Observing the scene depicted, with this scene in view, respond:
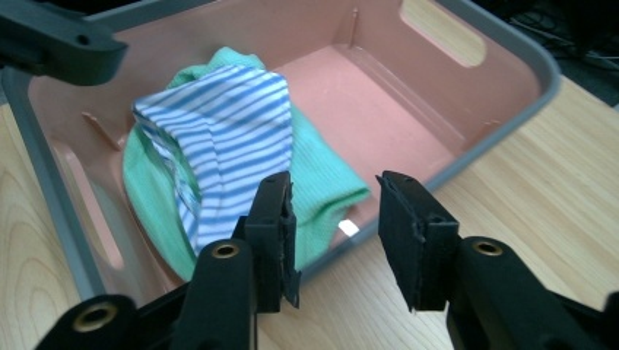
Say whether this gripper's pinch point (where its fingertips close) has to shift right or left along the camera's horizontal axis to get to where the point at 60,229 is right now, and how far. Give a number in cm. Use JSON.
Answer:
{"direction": "left", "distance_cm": 10.4}

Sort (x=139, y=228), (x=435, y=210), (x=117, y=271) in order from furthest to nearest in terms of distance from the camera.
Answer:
(x=139, y=228) > (x=117, y=271) > (x=435, y=210)

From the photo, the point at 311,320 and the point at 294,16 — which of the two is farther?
the point at 294,16

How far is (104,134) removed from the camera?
0.739 ft

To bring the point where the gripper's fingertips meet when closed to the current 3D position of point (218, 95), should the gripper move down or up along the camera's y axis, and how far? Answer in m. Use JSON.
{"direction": "up", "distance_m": 0.062}

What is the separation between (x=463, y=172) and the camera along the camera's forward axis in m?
0.254

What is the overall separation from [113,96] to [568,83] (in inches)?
16.18

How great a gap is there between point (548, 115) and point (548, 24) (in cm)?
165.5

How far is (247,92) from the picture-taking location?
8.55 inches

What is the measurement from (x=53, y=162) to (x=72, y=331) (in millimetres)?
121

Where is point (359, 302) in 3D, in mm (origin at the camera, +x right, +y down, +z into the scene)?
(32, 80, 199)

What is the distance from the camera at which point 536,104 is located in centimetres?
17.2

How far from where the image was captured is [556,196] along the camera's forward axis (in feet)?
0.814

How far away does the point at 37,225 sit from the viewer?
0.698ft

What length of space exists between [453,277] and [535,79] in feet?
0.609

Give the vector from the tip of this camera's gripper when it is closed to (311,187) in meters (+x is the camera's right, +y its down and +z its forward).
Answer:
(-0.007, 0.002, 0.094)

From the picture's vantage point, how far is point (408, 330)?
192 mm

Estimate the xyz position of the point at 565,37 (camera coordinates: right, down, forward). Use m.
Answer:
(1.174, -0.630, 1.441)

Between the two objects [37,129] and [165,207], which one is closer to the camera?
[37,129]

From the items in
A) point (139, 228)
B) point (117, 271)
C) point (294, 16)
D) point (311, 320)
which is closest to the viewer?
point (117, 271)

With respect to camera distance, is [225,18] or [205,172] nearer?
[205,172]

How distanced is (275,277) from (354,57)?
0.280m

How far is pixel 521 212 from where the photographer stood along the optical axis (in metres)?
0.239

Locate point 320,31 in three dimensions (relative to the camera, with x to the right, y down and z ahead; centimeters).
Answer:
(1.1, -13.5, 29.7)

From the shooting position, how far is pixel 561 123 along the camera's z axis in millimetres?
288

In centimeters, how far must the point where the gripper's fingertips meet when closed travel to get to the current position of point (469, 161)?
7.8

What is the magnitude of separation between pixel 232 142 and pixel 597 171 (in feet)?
0.978
